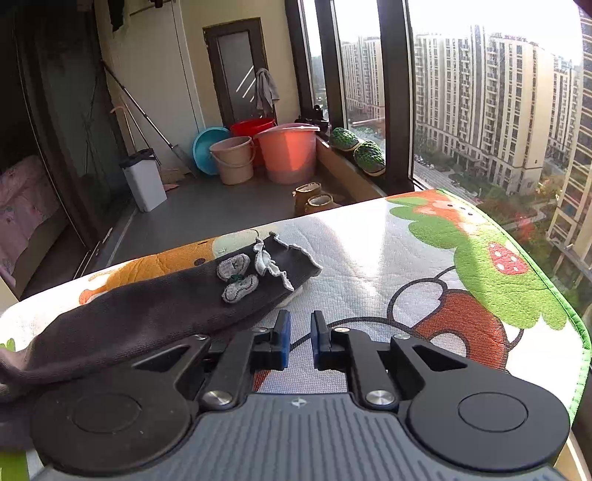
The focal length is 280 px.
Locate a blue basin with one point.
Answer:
(206, 148)

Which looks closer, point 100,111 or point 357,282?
point 357,282

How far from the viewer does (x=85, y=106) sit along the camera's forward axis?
54.05 inches

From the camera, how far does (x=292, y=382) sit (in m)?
0.188

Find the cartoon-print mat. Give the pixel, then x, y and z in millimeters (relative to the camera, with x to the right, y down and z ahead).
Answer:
(369, 259), at (74, 8, 279)

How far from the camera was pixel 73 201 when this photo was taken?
1.095 meters

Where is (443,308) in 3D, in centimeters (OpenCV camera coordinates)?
(13.1, 5.1, 22.1)

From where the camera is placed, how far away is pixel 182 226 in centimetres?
142.8

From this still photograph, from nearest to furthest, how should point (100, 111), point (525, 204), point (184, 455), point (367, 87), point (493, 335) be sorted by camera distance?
point (184, 455) < point (493, 335) < point (525, 204) < point (367, 87) < point (100, 111)

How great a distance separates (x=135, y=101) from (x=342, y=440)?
2.261m

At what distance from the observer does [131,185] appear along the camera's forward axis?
152.2 cm

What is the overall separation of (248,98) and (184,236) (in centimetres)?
123.6

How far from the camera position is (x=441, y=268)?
257 mm

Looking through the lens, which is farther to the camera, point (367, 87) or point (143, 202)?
point (143, 202)

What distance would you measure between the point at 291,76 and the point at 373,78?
109.0cm

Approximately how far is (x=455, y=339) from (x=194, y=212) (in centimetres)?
155.4

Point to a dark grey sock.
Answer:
(155,311)

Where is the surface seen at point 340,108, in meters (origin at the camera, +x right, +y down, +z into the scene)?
(0.232, -0.797, 1.375)

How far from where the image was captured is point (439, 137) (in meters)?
0.758

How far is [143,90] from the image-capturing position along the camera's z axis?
5.064 ft

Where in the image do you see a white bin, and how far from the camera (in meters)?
(143, 182), 1.532 meters
